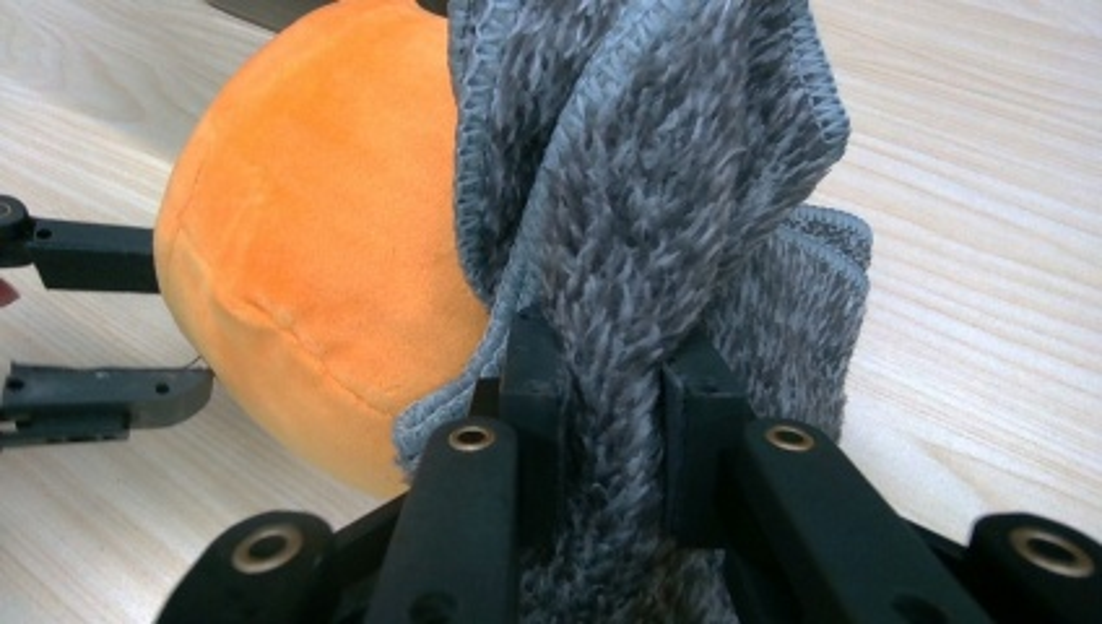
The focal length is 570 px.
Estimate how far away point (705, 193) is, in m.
0.077
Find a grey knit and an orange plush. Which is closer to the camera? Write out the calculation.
Grey knit: pixel (653, 139), depth: about 7.5 cm
Orange plush: pixel (326, 308), depth: about 11.6 cm
Comparison: 7.5 < 11.6
Closer to the camera: grey knit
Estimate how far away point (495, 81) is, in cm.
8.3
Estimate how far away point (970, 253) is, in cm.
21.3
